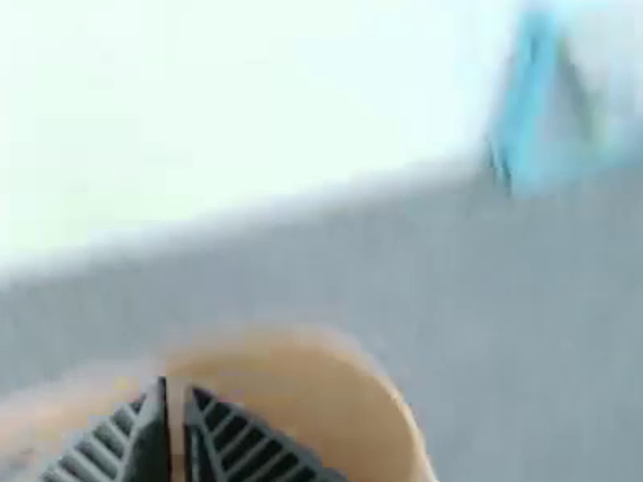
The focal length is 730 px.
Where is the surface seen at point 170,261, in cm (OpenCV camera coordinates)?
(-9.3, 1.2, 44.5)

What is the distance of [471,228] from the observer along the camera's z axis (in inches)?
19.61

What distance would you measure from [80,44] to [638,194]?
0.389 meters

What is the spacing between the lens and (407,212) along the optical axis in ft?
1.642

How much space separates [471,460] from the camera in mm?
375

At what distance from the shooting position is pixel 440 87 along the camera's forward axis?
0.520 metres

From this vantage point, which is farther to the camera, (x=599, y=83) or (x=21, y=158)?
(x=599, y=83)

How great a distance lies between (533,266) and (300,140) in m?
0.168

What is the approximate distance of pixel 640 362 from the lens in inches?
17.24

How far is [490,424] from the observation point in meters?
0.392

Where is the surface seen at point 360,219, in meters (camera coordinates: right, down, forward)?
(0.025, -0.014, 0.490)

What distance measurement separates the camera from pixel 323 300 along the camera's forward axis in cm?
43.8

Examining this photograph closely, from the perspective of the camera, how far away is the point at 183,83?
0.417 m

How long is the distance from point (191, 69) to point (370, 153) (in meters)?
0.158

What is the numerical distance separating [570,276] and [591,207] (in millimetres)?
71

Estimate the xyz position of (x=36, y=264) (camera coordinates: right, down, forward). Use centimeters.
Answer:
(-17.1, 1.4, 42.8)

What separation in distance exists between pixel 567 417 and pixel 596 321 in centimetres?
7.6

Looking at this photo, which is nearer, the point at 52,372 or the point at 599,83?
the point at 52,372

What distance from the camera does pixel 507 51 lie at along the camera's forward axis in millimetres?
530

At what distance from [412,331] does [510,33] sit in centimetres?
22.1
